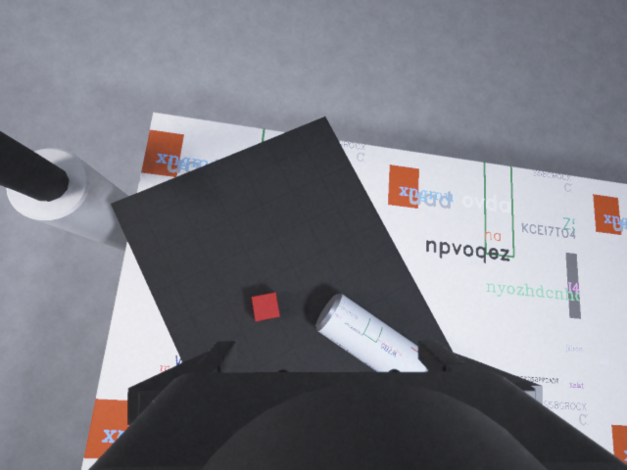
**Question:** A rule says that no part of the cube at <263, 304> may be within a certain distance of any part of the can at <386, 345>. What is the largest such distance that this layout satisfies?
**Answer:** ~4.5 centimeters

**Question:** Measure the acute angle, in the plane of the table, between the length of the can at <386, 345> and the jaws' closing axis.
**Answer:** ~34 deg

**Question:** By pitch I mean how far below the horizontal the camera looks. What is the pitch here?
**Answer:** ~76 deg

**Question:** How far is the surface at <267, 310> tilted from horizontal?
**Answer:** ~0 deg

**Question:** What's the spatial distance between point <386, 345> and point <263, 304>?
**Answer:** ~15.1 centimeters

